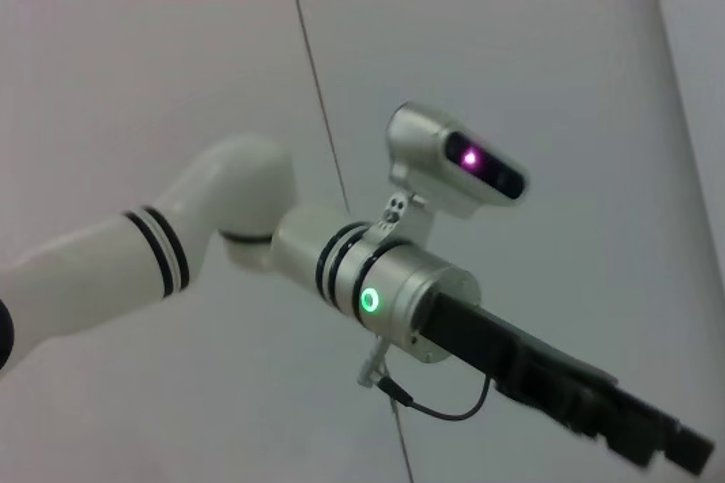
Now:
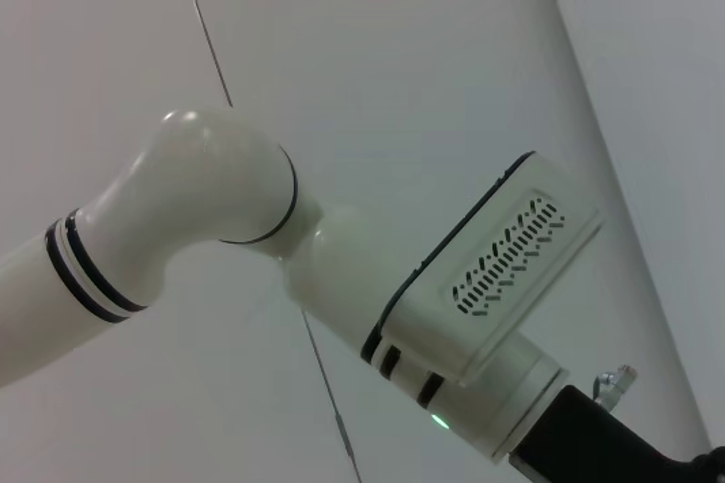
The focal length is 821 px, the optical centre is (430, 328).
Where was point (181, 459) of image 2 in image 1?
[231, 399]
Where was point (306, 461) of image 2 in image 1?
[352, 413]
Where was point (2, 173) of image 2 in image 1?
[79, 102]
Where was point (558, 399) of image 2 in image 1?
moved
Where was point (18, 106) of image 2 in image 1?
[99, 36]
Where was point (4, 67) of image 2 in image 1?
out of view
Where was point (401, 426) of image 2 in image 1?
[448, 388]
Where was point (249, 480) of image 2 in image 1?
[295, 426]
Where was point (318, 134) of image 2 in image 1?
[392, 87]
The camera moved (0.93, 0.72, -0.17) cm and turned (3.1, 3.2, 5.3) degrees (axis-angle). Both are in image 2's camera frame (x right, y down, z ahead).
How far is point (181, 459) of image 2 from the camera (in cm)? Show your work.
Match in image 1: (231, 399)
Lens distortion: small
With the camera's turn undone = (231, 399) rotated by (-3.1, -3.2, -5.3) degrees = (190, 466)
Parallax in x = 190 − 181 = 9 px, too small to triangulate
Depth ≈ 79.4 cm
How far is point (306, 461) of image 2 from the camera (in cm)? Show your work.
Match in image 1: (352, 413)
Lens distortion: small
With the camera's turn undone = (352, 413) rotated by (-3.1, -3.2, -5.3) degrees = (315, 468)
Parallax in x = 315 − 306 = 9 px, too small to triangulate
Depth ≈ 81.9 cm
